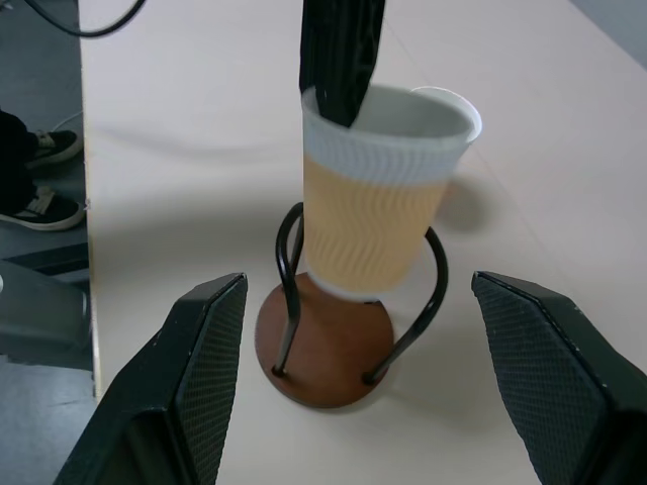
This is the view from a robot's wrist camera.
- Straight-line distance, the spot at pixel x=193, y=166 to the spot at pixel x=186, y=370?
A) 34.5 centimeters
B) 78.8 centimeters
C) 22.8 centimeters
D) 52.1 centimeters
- A)
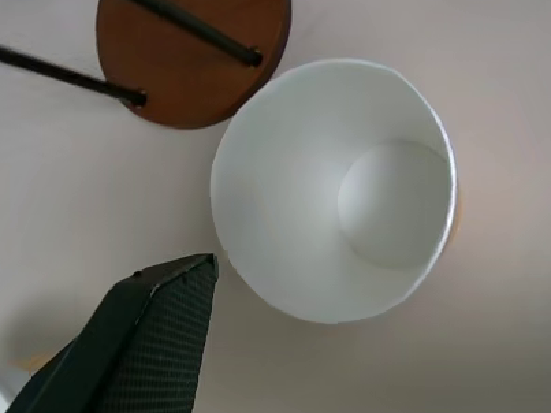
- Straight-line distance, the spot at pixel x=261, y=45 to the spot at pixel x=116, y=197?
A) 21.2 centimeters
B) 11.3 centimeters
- B)
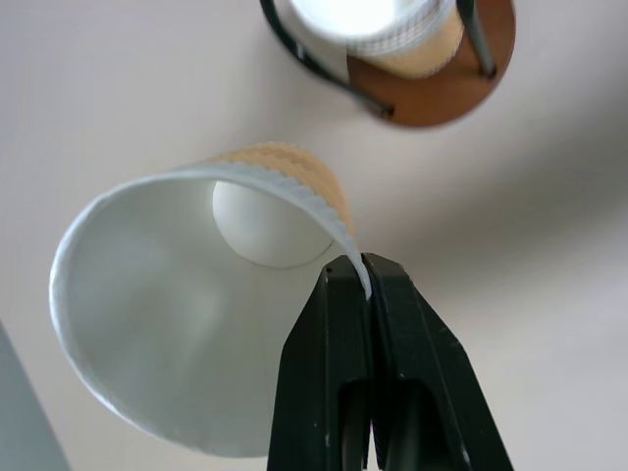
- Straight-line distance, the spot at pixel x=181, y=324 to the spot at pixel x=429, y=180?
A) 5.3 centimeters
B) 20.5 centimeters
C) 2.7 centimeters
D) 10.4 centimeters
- B)
